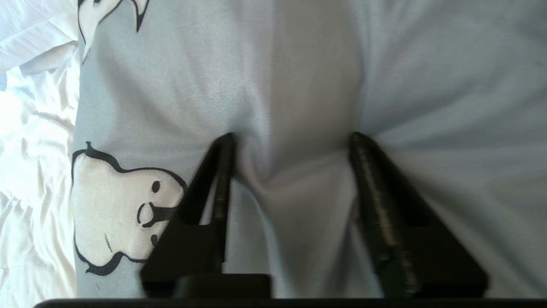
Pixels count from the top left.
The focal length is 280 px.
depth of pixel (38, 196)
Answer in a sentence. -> The camera is 54.4 cm from pixel (38, 196).
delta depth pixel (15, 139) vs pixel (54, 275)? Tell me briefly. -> About 12.8 cm.
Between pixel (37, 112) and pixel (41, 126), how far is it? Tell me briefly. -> Roughly 4.3 cm in a straight line.
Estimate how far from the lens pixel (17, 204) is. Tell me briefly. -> 56.8 cm from the camera.
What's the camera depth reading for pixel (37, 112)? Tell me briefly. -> Maybe 59.5 cm.
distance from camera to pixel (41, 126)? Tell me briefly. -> About 58.0 cm.
